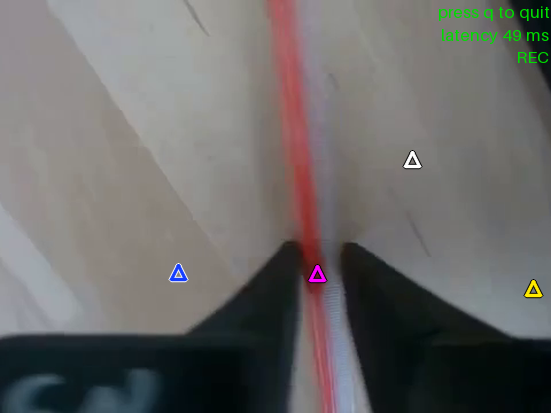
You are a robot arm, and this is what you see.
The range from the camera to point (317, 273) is 104 millimetres.
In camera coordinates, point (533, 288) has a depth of 101 millimetres.
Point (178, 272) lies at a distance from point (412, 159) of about 71 millimetres.
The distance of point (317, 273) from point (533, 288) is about 59 millimetres.
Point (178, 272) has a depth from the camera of 107 millimetres.
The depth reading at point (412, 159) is 97 millimetres.
